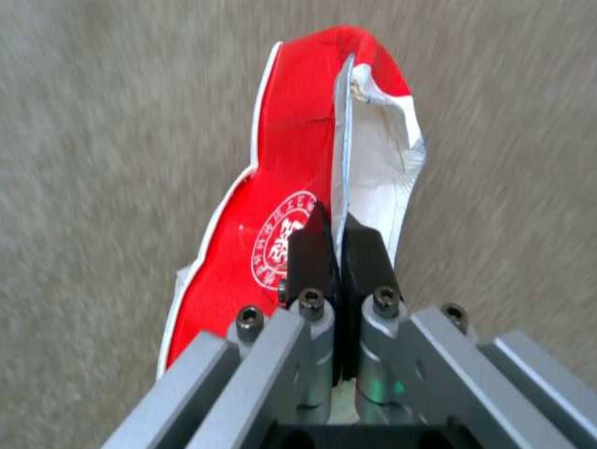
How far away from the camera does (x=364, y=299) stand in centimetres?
9.8

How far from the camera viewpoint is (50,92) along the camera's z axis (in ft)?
0.846

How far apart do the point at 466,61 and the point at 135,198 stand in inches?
8.50

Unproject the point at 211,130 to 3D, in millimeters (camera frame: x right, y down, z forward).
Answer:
(-58, -47, 203)

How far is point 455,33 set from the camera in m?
0.169

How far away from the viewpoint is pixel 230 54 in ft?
0.693

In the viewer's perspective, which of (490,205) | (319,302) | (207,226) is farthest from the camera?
(207,226)

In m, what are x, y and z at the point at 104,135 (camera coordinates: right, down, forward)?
(-0.147, -0.051, 0.231)

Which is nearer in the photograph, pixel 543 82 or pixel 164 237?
pixel 543 82

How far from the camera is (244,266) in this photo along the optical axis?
155 millimetres

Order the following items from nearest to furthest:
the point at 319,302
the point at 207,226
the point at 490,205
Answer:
the point at 319,302, the point at 490,205, the point at 207,226

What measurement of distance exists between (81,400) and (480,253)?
0.790 feet

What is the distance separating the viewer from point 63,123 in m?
0.246

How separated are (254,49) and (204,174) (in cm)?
7.2

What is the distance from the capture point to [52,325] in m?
0.211

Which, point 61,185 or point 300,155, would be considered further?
point 61,185

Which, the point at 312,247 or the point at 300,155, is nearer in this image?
the point at 312,247

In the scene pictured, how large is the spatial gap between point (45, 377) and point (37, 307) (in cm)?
3.9

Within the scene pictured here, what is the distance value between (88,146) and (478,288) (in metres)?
0.271

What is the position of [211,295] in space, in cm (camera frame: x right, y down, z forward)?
(-4.5, 2.7, 15.8)

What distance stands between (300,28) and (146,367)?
18.6 cm

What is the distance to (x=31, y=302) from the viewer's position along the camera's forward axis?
0.220 m

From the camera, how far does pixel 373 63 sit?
134 mm
